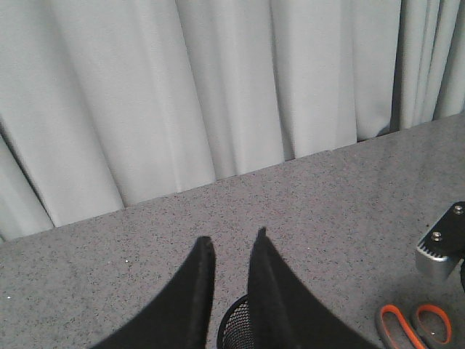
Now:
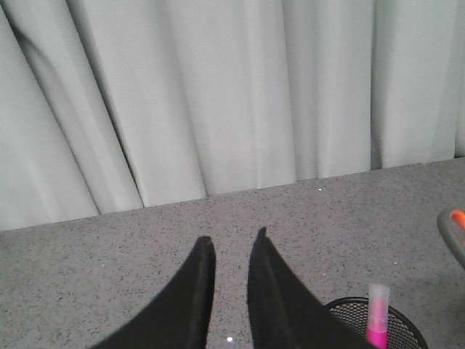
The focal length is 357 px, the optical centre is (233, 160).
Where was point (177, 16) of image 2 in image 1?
[65, 21]
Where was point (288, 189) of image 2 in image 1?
[207, 189]
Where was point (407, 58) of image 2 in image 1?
[303, 53]
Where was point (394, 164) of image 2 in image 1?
[305, 154]
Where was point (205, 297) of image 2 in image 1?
on the gripper
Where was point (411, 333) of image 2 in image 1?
hidden
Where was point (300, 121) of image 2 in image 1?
[212, 120]
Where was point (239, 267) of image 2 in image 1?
[159, 276]
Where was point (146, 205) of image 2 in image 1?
[57, 225]
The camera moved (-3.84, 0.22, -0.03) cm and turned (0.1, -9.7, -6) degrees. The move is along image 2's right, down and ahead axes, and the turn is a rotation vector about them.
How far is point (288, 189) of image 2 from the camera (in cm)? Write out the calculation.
Same point in image 1: (207, 189)
Lens distortion: small
With the camera's turn undone = (207, 189) rotated by (-0.1, 9.7, 6) degrees = (265, 190)
Disparity in x = 265 - 288 = -23 px
Pixels from centre = 265 - 233 = 32 px
Depth = (focal length * move right - pixels from centre * move ahead) / disparity = (357 * (-3.84) - 32 * (-0.03)) / (-23) = (-1370.88 - (-0.96)) / (-23) = -1369.92 / (-23) = 59.6 cm
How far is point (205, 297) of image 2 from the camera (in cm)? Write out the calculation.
Same point in image 1: it moves with the camera, so can't triangulate
Estimated depth: about 8.0 cm
